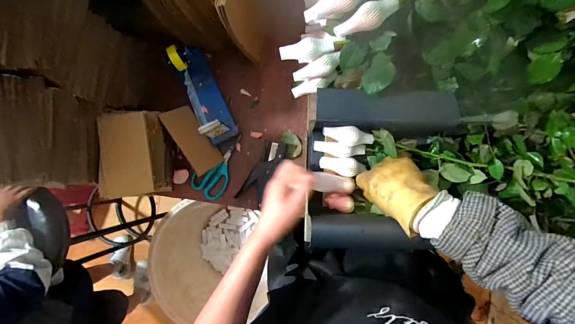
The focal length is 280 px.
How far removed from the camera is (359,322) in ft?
0.830

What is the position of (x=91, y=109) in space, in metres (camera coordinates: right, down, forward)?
(-0.335, -0.090, 0.476)

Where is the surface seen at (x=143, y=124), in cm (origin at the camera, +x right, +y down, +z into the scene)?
(-24.8, -6.4, 48.0)

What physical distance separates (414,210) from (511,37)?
296mm

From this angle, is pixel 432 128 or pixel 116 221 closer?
pixel 432 128

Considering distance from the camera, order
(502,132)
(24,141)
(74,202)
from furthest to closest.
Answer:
1. (74,202)
2. (502,132)
3. (24,141)

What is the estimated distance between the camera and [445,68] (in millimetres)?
441

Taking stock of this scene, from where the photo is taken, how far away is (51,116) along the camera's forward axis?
40.0 centimetres

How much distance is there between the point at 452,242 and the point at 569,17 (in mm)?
355

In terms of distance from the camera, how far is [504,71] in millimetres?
469

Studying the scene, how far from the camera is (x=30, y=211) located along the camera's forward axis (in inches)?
28.28

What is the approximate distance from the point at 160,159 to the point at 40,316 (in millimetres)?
588

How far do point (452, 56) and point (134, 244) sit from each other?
1.530m

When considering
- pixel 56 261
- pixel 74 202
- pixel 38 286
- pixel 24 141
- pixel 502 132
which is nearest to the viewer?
pixel 24 141

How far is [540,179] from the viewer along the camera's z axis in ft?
1.541

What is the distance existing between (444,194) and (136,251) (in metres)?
1.503

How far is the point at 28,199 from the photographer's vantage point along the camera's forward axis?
2.361ft

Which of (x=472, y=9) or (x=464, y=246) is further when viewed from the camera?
(x=472, y=9)

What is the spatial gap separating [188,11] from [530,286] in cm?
61.5

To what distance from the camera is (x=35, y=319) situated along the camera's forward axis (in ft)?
2.303

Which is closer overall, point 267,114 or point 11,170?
point 11,170

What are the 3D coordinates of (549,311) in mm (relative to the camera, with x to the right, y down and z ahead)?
(276, 158, 294)

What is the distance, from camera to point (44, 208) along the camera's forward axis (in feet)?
2.434
